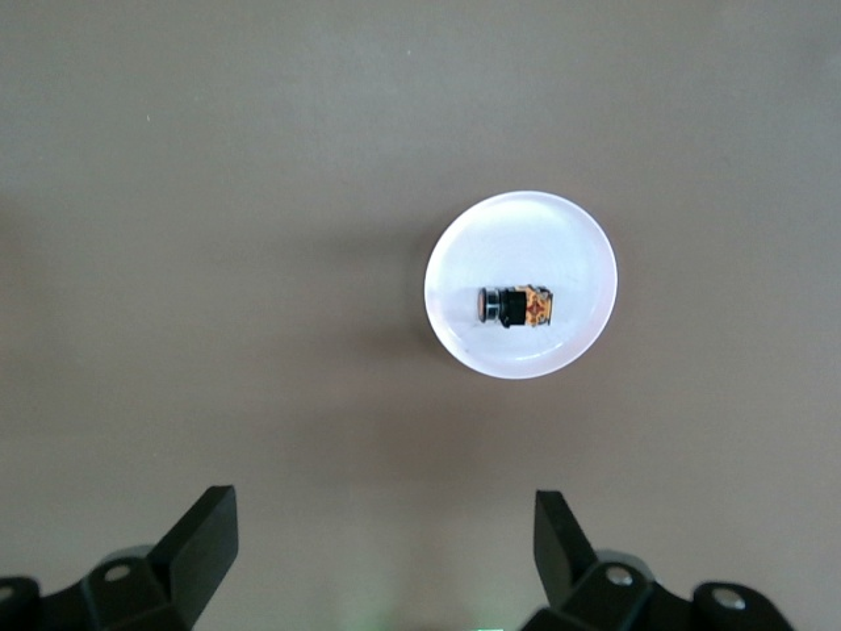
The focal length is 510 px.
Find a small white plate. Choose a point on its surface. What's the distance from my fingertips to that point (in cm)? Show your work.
Where the fingertips would meet: at (390, 502), depth: about 16.4 cm
Small white plate: at (521, 237), depth: about 48.8 cm
Forward = object depth - fingertip depth = 48.8 - 16.4 = 32.4 cm
Right of the fingertips: about 10.4 cm
Down from the fingertips: about -13.7 cm
Distance = sqrt(forward^2 + right^2 + down^2) = sqrt(32.4^2 + 10.4^2 + (-13.7)^2) = 36.7 cm
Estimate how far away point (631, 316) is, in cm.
52.0
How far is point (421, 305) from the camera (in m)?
0.514
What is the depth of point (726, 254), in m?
0.502
